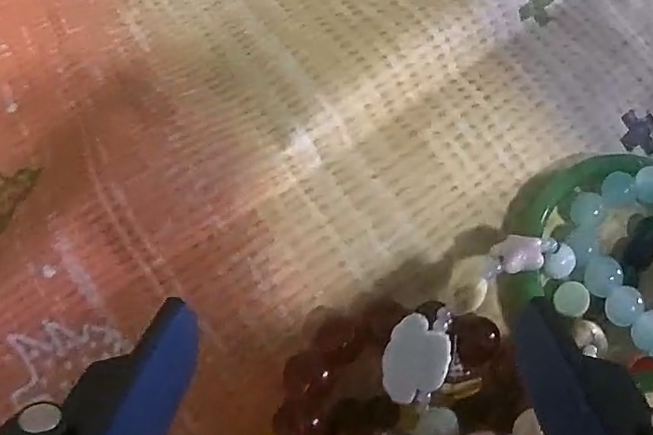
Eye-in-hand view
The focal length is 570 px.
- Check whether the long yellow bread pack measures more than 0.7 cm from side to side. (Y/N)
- I don't see any long yellow bread pack in this image.
